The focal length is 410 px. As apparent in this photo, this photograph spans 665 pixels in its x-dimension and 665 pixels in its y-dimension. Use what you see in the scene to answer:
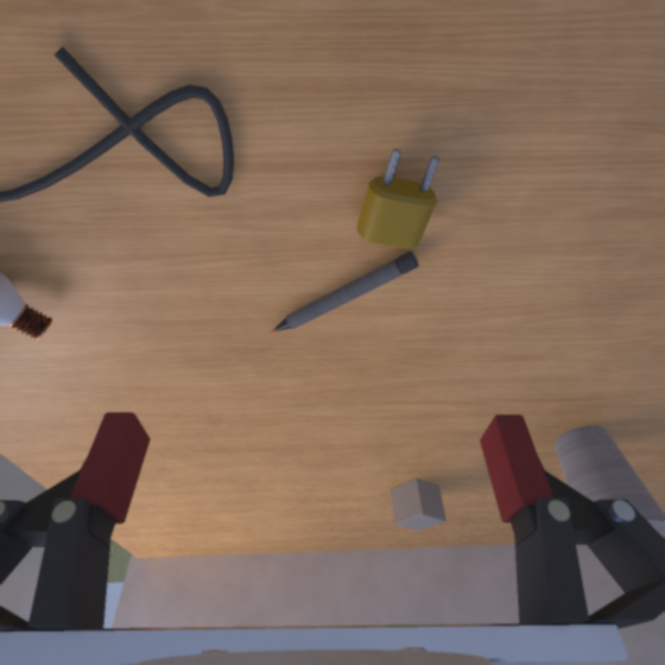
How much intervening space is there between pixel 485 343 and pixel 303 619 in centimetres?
57.7

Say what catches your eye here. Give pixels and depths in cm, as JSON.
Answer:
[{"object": "cup", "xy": [605, 472], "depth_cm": 37.4}, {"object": "block", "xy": [417, 505], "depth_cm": 47.0}, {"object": "pen", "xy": [350, 291], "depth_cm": 25.3}, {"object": "charger", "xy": [397, 207], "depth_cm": 19.8}]

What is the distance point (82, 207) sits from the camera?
215mm

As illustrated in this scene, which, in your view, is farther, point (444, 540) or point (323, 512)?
point (444, 540)

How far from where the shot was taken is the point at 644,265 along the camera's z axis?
25.8 cm

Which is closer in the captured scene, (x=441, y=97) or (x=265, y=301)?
(x=441, y=97)

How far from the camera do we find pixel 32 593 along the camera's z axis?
2.144 ft

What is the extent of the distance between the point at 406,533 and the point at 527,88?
636 mm

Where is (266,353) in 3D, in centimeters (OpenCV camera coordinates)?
(-5.0, 1.6, 30.9)

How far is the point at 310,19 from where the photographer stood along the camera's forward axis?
0.524 ft

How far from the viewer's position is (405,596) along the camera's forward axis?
2.184 feet

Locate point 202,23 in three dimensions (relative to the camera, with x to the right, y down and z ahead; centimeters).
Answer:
(-5.1, -12.0, 16.0)

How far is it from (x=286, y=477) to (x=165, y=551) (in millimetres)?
356

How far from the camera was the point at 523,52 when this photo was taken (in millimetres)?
170

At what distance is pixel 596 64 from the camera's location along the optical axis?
0.17 metres

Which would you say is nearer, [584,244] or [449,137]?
[449,137]

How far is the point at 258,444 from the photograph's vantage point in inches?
16.35

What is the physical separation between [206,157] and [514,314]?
0.22 metres
